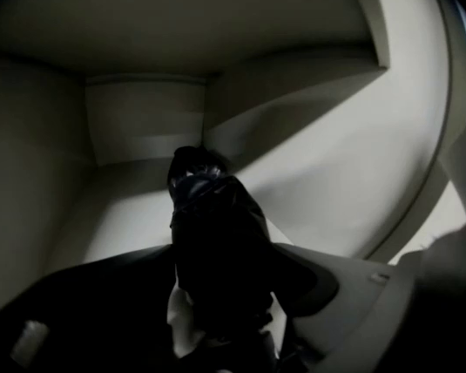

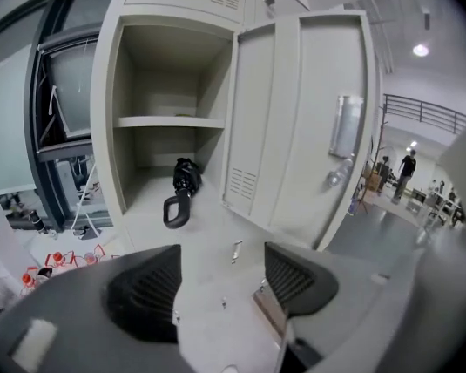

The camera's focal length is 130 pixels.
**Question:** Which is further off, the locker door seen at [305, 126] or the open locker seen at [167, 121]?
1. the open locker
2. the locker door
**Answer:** 1.

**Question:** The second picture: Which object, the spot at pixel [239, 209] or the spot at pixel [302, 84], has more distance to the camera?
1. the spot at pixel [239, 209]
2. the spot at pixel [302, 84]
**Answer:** 1.

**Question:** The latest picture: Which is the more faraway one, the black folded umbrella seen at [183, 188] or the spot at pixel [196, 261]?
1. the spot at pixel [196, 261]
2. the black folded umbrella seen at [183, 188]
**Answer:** 1.

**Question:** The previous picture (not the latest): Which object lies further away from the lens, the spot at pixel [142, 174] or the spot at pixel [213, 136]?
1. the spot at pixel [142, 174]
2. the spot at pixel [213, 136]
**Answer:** 2.

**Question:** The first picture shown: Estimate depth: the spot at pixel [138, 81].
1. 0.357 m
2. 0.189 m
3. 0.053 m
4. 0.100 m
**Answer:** 2.

